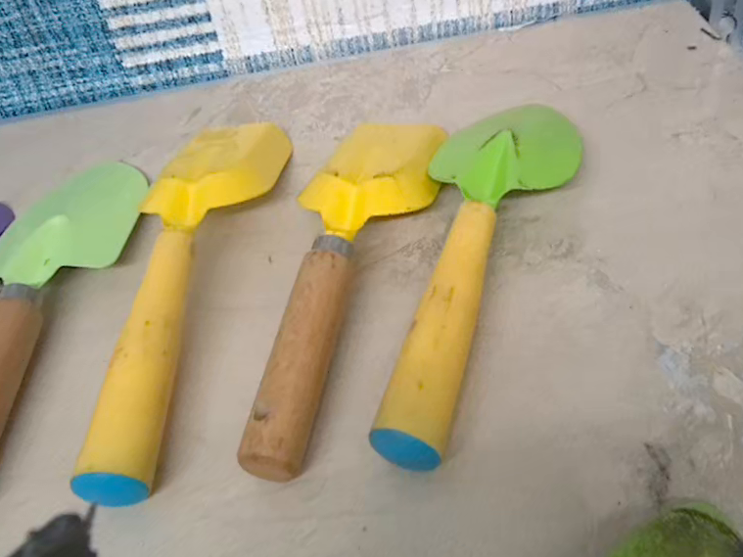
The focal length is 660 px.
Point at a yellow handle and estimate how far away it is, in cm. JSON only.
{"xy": [431, 367], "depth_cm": 22.5}
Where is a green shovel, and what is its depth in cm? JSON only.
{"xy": [71, 232], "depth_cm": 31.3}
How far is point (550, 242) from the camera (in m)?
0.30
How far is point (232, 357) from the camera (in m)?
0.27
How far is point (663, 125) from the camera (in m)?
0.34
